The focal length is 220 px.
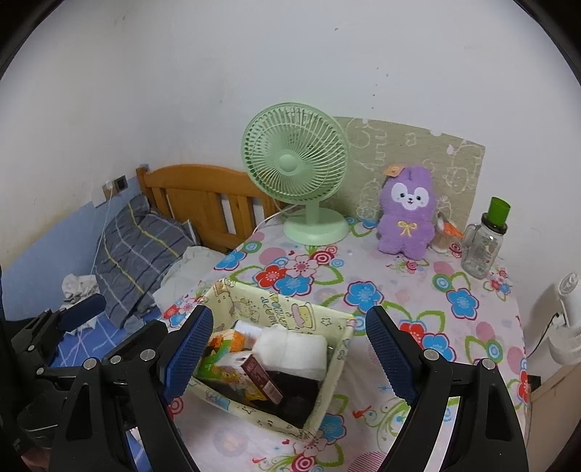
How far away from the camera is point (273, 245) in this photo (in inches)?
21.36

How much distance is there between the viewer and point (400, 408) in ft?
0.713

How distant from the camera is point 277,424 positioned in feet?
0.503

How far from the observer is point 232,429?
21.5 centimetres

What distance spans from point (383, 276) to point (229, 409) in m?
0.379

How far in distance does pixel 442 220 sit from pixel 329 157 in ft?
1.089

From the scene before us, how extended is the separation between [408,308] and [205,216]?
86.7 cm

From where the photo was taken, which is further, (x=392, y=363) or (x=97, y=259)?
(x=97, y=259)

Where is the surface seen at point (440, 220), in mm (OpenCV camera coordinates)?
(375, -69, 461)

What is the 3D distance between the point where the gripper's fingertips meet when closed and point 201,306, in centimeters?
5.1

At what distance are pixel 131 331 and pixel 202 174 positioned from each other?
0.670 metres

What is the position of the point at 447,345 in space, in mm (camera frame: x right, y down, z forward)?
(265, 163, 280)

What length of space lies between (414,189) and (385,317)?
449mm

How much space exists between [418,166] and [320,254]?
1.093 ft

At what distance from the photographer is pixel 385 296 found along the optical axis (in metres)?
0.388

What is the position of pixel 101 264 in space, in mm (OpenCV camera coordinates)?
(-882, 75, 779)

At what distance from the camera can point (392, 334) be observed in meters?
0.090

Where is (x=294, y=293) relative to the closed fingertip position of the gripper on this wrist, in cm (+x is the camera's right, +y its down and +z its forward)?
(1.0, 4.8, 28.6)

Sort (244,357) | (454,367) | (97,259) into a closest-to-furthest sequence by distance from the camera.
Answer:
(454,367) < (244,357) < (97,259)

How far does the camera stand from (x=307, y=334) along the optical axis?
0.275 m

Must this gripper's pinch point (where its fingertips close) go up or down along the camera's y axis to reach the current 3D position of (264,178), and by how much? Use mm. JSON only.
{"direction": "up", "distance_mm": 177}

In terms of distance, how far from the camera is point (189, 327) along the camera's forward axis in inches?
3.58

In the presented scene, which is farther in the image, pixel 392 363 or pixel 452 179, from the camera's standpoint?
pixel 452 179

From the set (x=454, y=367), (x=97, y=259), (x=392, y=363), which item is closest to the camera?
(x=454, y=367)

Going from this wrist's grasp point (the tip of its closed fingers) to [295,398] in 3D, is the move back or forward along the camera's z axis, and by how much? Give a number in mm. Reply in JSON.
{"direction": "forward", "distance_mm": 84}

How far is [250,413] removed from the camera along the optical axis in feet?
0.533

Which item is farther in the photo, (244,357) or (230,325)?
(230,325)
